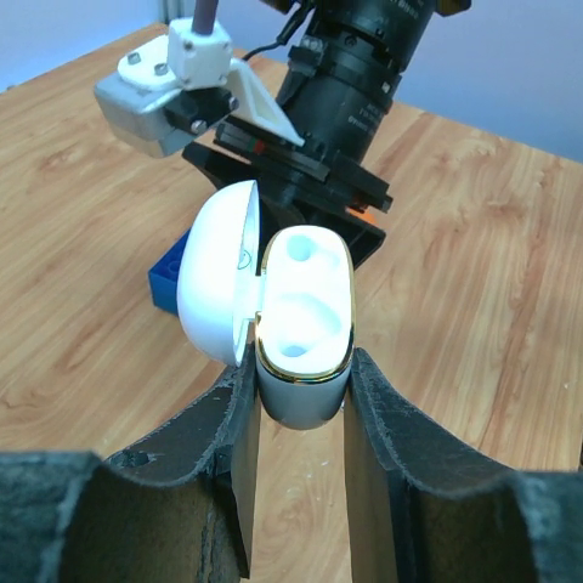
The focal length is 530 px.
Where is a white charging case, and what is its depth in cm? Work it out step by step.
Position in the image: (295, 298)
Endpoints: (185, 250), (351, 355)
Span in pixels = sqrt((351 - 185)^2 + (355 - 250)^2) = 196 px
Physical span: about 4.2 cm
Distance = focal length * physical span / span in pixels = 530 * 4.2 / 196 = 11.4 cm
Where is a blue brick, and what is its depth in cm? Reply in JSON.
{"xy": [163, 273], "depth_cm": 40.6}
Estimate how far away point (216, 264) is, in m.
0.109
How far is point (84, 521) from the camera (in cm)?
3.4
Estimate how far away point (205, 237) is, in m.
0.113
